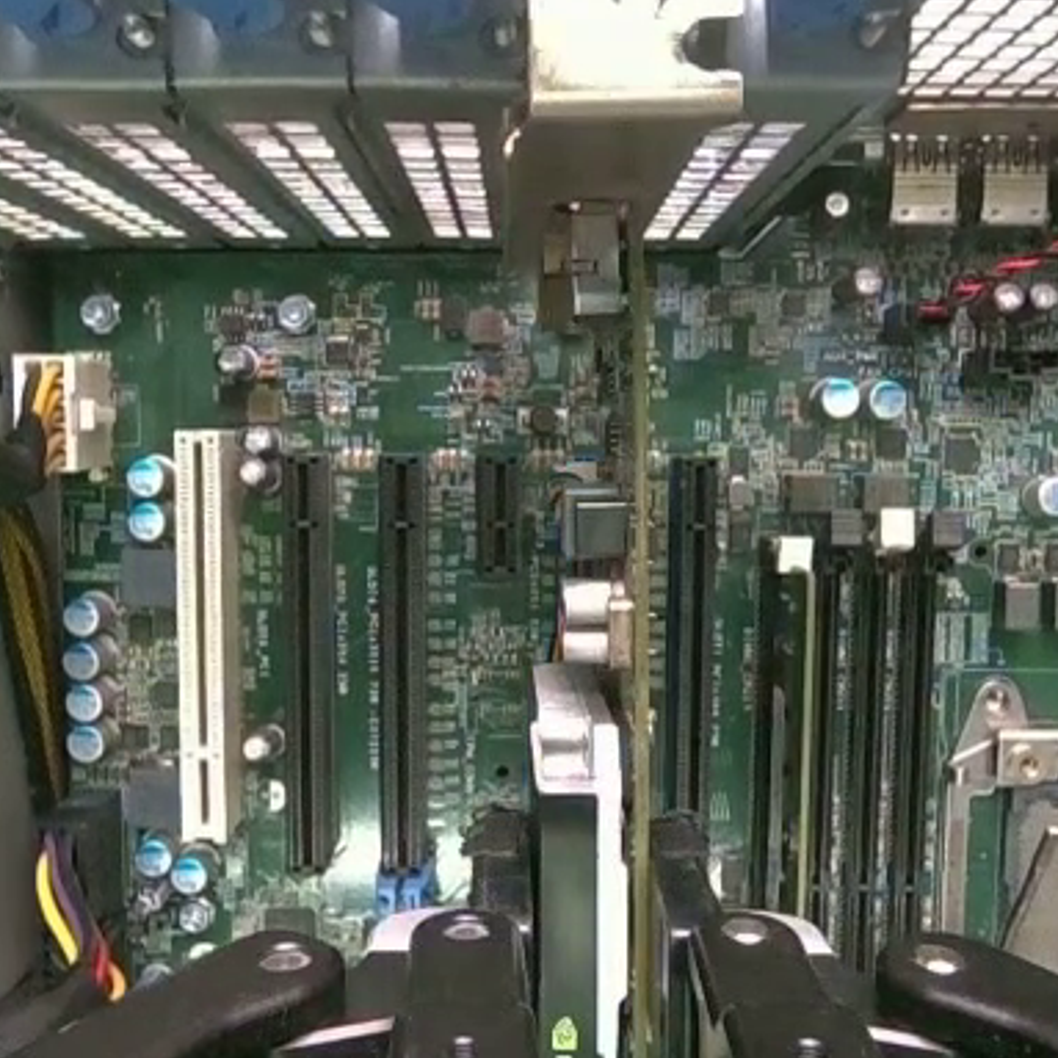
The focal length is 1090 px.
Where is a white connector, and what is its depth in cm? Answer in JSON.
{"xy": [89, 410], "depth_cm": 21.3}
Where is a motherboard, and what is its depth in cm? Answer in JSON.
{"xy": [1028, 567], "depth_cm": 23.3}
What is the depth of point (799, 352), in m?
0.230
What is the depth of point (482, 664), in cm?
23.5
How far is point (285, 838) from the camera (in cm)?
23.7
